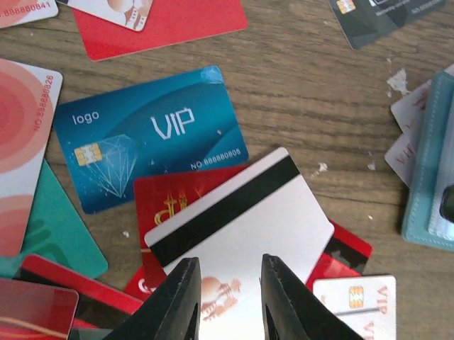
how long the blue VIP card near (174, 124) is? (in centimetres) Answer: Probably 8.5 centimetres.
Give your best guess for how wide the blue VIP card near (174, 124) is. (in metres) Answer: Best guess: 0.046 metres.
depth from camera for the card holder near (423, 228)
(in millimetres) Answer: The camera is 161 millimetres from the card holder near (423, 228).
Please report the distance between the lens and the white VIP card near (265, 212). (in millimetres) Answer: 146 millimetres.
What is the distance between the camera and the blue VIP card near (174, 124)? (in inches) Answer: 5.5 inches from the camera.
